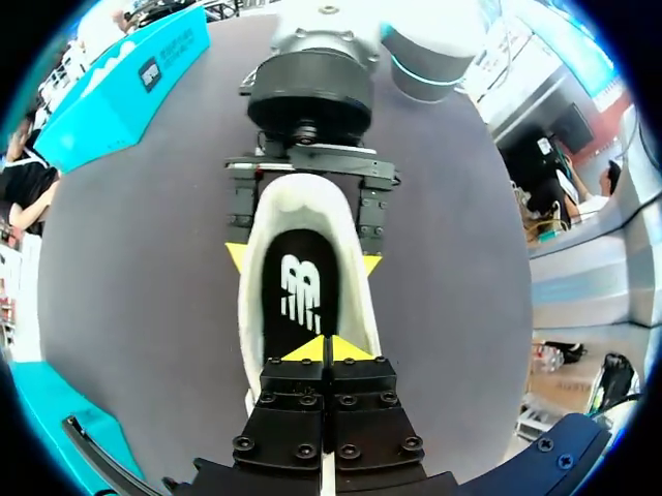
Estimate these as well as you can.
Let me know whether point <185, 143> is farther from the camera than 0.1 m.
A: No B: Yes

B: Yes

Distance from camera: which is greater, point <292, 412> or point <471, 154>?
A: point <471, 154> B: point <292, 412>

A: point <471, 154>

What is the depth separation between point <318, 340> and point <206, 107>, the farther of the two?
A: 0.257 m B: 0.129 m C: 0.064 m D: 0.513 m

B: 0.129 m

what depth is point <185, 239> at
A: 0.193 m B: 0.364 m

A: 0.193 m

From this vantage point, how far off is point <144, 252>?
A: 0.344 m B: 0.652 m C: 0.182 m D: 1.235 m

C: 0.182 m

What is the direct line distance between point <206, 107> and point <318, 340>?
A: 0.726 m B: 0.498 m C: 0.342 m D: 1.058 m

C: 0.342 m

